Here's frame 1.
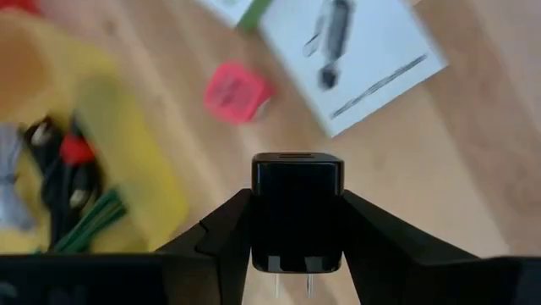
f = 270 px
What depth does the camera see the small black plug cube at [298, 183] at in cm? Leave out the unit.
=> 9.3
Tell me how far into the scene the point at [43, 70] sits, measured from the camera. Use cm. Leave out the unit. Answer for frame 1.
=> 23.2
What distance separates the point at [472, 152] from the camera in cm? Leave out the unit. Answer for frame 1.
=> 18.7
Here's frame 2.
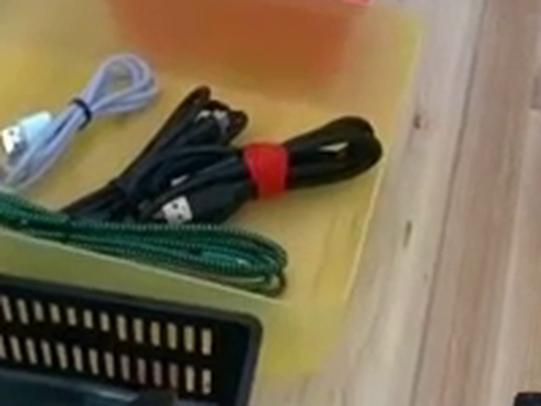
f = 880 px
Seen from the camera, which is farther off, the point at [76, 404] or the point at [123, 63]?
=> point at [123, 63]
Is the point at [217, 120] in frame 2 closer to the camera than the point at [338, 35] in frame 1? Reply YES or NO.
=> NO.
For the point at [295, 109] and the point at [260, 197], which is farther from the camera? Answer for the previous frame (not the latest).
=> point at [295, 109]
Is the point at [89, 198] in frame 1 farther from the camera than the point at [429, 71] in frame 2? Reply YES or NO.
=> NO.
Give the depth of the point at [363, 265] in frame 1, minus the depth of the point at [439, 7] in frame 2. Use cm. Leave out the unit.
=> -46.9
